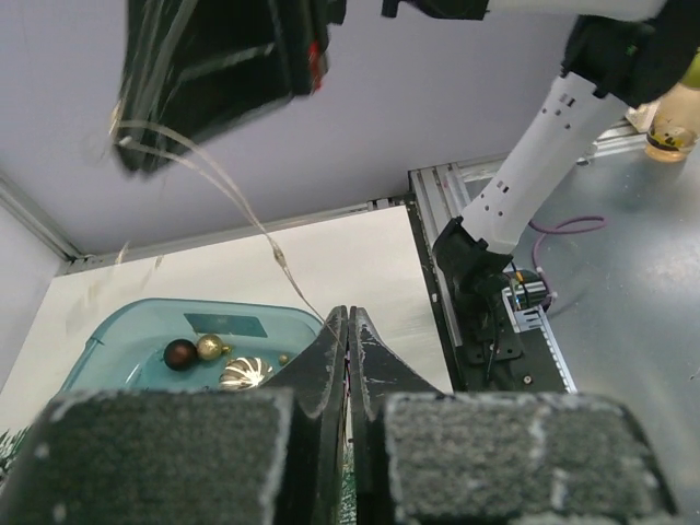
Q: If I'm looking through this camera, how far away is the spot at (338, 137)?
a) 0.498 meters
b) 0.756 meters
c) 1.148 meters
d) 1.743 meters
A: b)
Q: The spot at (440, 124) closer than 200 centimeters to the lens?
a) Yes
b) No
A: a)
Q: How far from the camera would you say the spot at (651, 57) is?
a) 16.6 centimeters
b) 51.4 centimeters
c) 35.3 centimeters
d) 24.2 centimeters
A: c)
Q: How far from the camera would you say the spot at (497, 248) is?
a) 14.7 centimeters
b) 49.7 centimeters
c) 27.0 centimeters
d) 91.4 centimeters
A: b)
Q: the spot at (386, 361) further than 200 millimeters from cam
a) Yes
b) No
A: b)
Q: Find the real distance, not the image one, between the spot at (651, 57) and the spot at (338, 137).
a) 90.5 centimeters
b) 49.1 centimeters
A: b)
